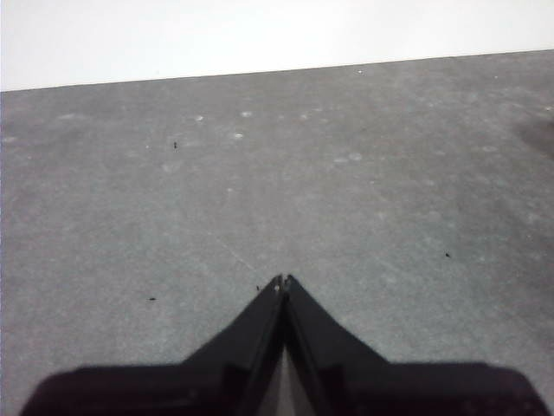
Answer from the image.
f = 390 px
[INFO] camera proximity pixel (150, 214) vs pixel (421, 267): pixel (421, 267)
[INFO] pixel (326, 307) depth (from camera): 26 cm
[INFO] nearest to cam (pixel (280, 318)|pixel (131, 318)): pixel (280, 318)
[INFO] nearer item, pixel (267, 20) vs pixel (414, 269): pixel (414, 269)
